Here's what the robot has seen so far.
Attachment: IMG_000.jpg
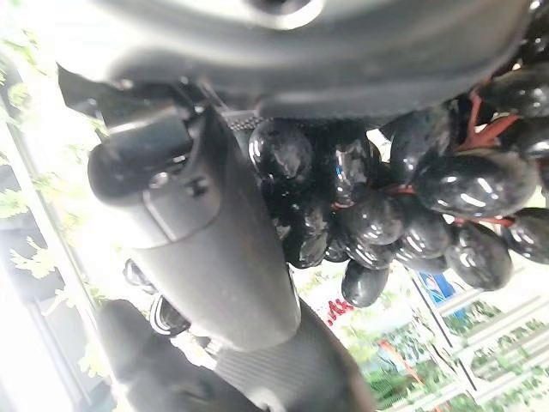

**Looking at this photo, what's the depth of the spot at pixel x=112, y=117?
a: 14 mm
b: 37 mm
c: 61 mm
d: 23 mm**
c

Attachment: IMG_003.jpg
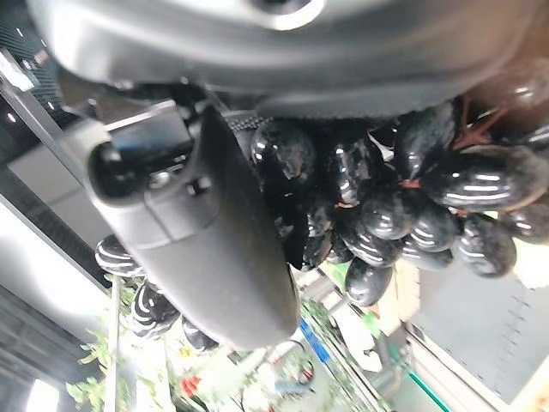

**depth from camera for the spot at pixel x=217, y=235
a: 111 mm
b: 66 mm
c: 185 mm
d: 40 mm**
b

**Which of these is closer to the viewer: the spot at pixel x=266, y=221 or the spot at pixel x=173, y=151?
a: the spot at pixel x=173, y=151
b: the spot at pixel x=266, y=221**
a

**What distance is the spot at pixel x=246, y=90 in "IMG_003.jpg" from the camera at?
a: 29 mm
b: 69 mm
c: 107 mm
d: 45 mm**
b

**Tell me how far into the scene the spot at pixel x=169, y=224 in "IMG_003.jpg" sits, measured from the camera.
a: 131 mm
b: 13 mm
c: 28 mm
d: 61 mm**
d

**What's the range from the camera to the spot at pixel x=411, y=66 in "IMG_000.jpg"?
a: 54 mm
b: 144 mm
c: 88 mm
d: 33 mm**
a

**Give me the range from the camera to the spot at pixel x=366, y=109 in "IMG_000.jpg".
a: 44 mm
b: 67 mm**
b

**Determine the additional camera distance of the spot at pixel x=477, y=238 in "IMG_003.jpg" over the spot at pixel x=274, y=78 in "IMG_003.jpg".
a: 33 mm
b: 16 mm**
a

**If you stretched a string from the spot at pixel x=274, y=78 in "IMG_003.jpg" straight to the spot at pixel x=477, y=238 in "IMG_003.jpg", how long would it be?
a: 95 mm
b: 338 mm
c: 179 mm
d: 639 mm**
a

